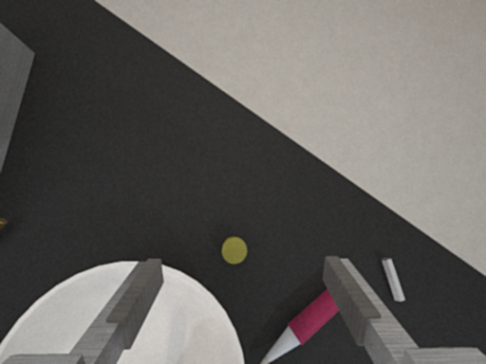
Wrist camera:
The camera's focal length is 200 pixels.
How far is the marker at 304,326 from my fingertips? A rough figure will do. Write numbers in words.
One hundred nine millimetres.

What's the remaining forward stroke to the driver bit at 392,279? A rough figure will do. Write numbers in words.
Sixty-nine millimetres.

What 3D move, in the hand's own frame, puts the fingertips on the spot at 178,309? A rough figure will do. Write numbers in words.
Fifty-three millimetres left / seventy-eight millimetres down / forty-nine millimetres forward.

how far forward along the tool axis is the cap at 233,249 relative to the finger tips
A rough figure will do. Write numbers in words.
Sixty-four millimetres.

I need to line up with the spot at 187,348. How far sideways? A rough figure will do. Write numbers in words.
Forty-five millimetres left.

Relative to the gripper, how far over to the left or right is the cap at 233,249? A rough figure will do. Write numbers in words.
Seven millimetres left.

